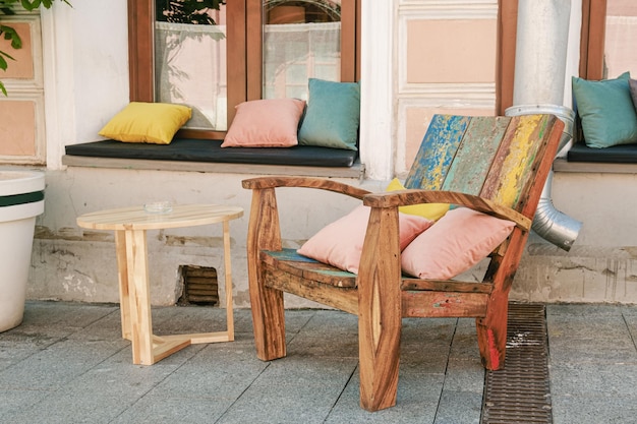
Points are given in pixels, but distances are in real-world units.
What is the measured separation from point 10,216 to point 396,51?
212 cm

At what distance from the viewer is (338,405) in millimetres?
3168

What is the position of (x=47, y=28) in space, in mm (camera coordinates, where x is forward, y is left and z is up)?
(4973, 1534, 1036)

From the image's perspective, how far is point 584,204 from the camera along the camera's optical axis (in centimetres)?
454

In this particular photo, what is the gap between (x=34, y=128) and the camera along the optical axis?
5.11 m

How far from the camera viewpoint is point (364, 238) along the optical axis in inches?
122

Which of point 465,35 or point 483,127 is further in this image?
point 465,35

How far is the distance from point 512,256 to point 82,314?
2.42 meters

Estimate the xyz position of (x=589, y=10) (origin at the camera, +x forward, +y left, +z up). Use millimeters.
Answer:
(4852, -1497, 1112)

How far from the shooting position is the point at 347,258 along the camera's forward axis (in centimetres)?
333

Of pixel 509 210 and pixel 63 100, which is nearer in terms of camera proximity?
pixel 509 210

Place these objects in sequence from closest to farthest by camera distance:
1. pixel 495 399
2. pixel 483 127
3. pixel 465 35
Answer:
pixel 495 399, pixel 483 127, pixel 465 35

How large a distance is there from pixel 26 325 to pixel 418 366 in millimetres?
2077

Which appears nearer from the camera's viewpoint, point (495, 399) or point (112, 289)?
point (495, 399)

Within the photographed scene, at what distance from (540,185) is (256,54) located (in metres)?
2.45

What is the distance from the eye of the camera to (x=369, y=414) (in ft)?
10.1

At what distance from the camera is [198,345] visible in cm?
402

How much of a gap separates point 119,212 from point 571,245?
7.19 ft

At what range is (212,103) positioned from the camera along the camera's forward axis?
546 cm

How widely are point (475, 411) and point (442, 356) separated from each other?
687mm

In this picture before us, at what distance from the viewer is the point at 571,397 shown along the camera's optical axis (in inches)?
127

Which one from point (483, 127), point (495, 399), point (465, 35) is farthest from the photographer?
point (465, 35)

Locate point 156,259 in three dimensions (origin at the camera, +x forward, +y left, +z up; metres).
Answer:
(4.95, 0.91, -0.27)
